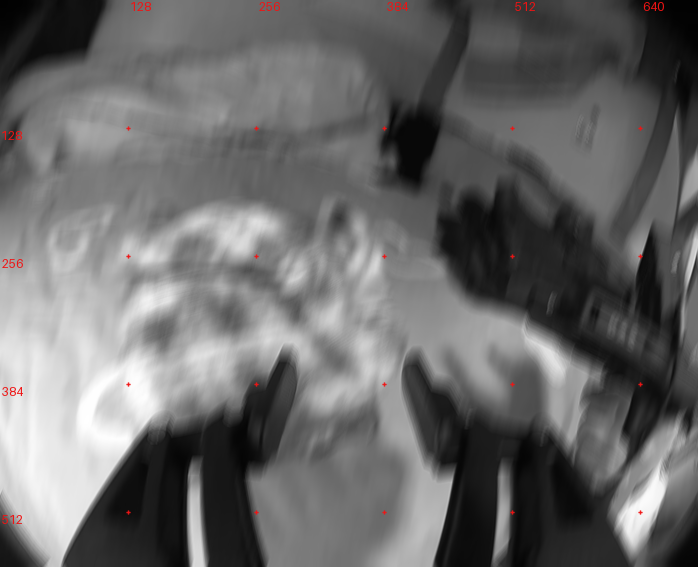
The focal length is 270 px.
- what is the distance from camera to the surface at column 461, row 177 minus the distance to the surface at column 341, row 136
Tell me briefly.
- By about 5.8 inches.
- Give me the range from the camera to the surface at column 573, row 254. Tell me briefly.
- Roughly 20.4 inches.
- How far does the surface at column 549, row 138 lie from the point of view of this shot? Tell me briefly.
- I'd say 25.5 inches.
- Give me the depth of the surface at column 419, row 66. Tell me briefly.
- Maybe 35.1 inches.
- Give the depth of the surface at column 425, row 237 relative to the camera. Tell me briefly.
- The surface at column 425, row 237 sits about 19.2 inches away.
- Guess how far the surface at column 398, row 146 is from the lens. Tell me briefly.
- 32.4 inches, roughly.
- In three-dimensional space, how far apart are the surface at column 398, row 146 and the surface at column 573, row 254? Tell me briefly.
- Somewhere around 25.7 inches.
